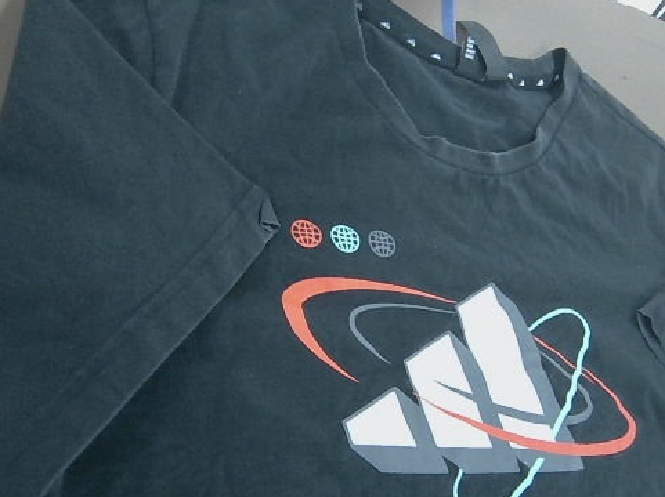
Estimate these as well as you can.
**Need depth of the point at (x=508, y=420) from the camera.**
14.8 inches

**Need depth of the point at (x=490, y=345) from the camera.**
15.2 inches

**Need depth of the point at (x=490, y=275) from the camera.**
15.7 inches

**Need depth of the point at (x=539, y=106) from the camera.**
18.5 inches

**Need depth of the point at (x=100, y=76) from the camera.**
12.7 inches

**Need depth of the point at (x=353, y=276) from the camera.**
14.0 inches

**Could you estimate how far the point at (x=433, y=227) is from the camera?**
15.4 inches

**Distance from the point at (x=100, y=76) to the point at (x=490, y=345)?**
10.3 inches

